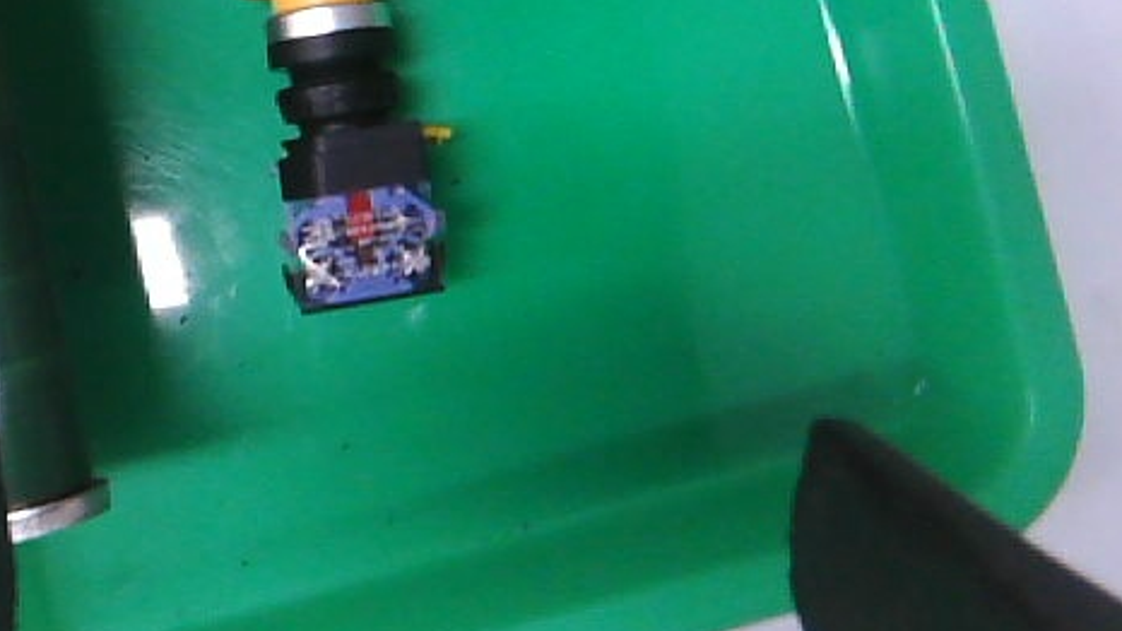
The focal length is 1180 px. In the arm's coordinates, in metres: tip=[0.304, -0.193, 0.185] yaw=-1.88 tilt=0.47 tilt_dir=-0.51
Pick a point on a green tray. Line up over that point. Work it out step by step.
Green tray: pixel (735, 184)
Where the gripper would land: (358, 398)
Gap right in the image ≈ 0.094 m
Gap up in the image ≈ 0.050 m
Image right, in the arm's axes = (cos(yaw), sin(yaw)) = (cos(-1.88), sin(-1.88)) = (-0.304, -0.953)
Image up, in the arm's axes = (-sin(yaw), cos(yaw)) = (0.953, -0.304)
Move = gap right · image right + gap up · image up = 0.094 · (-0.304, -0.953) + 0.050 · (0.953, -0.304) = (0.019, -0.105) m
New position = tip + move = (0.304, -0.193) + (0.019, -0.105) = (0.323, -0.298) m
Distance to move = √(0.019² + (-0.105)²) = 0.107 m
Lined up to begin with (within 0.02 m)? 0.107 ≥ 0.02, so no
